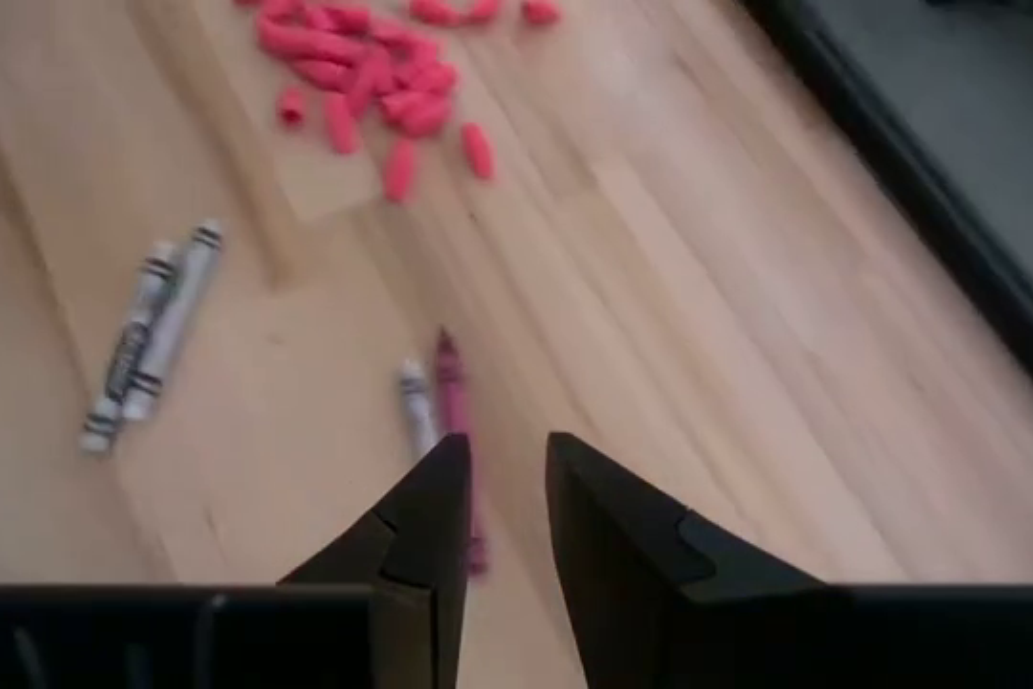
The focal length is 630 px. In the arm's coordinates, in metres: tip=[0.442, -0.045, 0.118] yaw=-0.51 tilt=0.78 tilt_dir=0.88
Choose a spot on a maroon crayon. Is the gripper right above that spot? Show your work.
Maroon crayon: at (458, 391)
Spot straight below the gripper: (426, 537)
Error right in the image ~ 0.011 m
Error up in the image ~ 0.053 m
Image right, in the arm's axes = (cos(yaw), sin(yaw)) = (cos(-0.51), sin(-0.51)) = (0.873, -0.488)
Image up, in the arm's axes = (-sin(yaw), cos(yaw)) = (0.488, 0.873)
Move = error right * image right + error up * image up = 0.011 * (0.873, -0.488) + 0.053 * (0.488, 0.873) = (0.035, 0.041) m
Goal = tip + move = (0.442, -0.045) + (0.035, 0.041) = (0.477, -0.004) m
Distance to move = sqrt(0.035**2 + 0.041**2) = 0.054 m
Lined up (within 0.02 m)? 0.054 >= 0.02, so no
